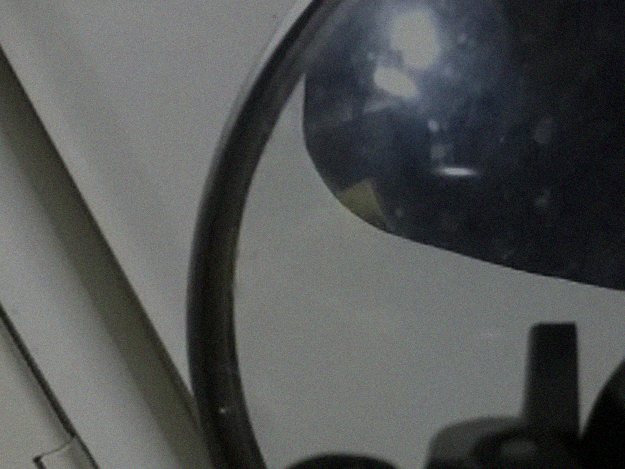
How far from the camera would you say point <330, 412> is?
Roughly 417 millimetres.

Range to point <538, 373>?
Roughly 142 millimetres.

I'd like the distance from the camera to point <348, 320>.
Roughly 399 millimetres.

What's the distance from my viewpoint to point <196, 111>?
Roughly 377 millimetres.

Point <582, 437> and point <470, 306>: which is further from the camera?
Point <470, 306>.

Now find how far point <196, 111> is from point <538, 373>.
Roughly 252 millimetres.

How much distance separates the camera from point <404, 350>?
Roughly 401 millimetres.

